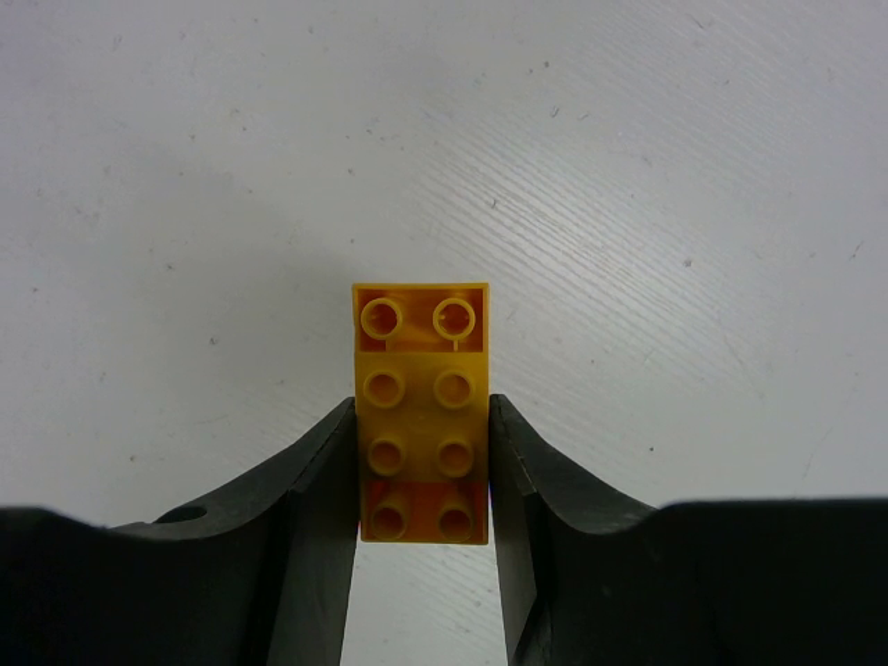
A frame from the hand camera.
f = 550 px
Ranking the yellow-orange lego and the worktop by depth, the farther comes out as the worktop.
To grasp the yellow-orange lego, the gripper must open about 30 millimetres.
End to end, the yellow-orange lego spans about 62 millimetres.
